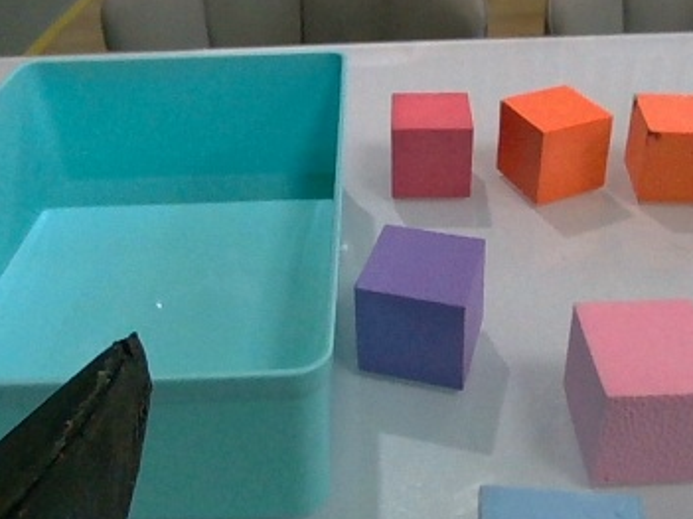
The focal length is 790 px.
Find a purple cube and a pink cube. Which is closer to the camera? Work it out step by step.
Purple cube: pixel (419, 287), depth ~ 40.1 cm
Pink cube: pixel (650, 387), depth ~ 34.0 cm
Compare the depths: 34.0 < 40.1
Closer: pink cube
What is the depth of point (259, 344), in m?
0.46
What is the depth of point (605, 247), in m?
0.54
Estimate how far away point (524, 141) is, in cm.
57.0
